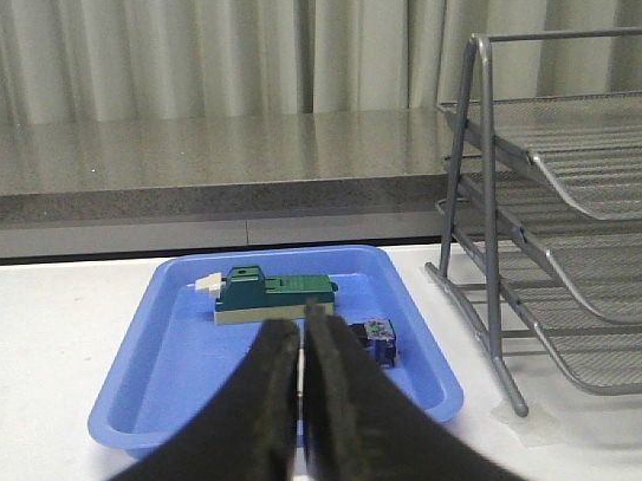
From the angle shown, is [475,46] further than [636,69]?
No

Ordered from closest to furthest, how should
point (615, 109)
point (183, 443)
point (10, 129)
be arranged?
point (183, 443) → point (615, 109) → point (10, 129)

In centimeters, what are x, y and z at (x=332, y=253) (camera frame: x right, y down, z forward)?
(1.4, 1.5, 68.1)

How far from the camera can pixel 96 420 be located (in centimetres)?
40.5

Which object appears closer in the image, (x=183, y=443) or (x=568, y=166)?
(x=183, y=443)

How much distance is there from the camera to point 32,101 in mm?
1269

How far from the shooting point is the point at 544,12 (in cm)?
127.1

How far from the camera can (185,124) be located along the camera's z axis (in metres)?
1.228

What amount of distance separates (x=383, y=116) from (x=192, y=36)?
0.470 m

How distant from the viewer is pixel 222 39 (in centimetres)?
126.3

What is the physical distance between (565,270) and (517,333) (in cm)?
15.2

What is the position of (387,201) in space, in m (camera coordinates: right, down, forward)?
(0.086, -0.051, 0.759)

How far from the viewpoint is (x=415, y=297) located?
63.0cm

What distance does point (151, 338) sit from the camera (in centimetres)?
53.1

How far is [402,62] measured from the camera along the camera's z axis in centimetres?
130.6

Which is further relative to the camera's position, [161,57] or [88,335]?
[161,57]

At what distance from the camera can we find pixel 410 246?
767 millimetres

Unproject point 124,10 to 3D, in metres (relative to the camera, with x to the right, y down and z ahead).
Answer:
(-0.435, -0.511, 1.264)

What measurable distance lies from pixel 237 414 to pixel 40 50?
1380mm

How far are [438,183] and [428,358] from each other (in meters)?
0.339

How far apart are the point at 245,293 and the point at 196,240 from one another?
22.0 centimetres

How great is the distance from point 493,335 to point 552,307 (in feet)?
0.372

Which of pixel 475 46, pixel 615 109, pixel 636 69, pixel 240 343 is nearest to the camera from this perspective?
pixel 475 46
